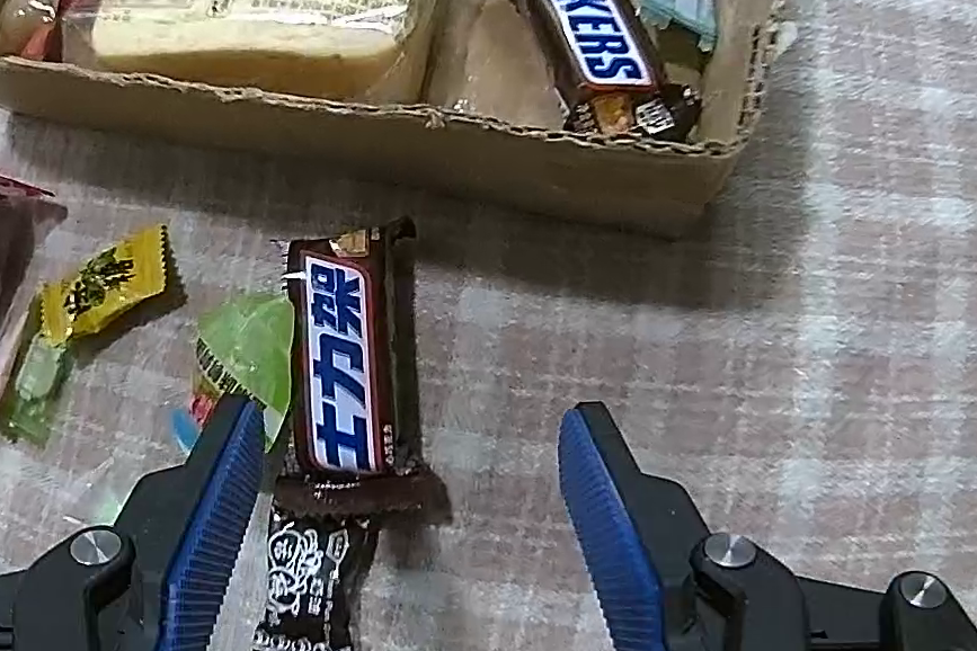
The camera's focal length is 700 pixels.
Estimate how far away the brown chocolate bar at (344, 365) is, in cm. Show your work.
Real size ≈ 7.1 cm
Edge pixels: (331, 237), (360, 516)
Apparent size = √((360 - 331)² + (516 - 237)²) = 281 px
Depth = focal length × real size / apparent size = 700 × 7.1 / 281 = 17.7 cm
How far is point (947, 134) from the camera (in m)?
0.168
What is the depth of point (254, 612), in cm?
17.0
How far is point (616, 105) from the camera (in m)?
0.173
